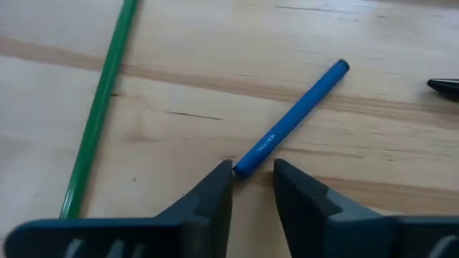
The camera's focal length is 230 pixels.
(1) After a quarter turn clockwise of the image, which of the blue stick @ x=244, y=168 or the green stick @ x=95, y=122 lies closer to the right edge?
Solution: The green stick
(2) After a left-right flip of the image, is the green stick @ x=95, y=122 to the left or right of the blue stick @ x=244, y=168?
Solution: Right
(3) In a Ken Burns effect going from the green stick @ x=95, y=122 to the blue stick @ x=244, y=168, does the view drift left or right?
Solution: Right
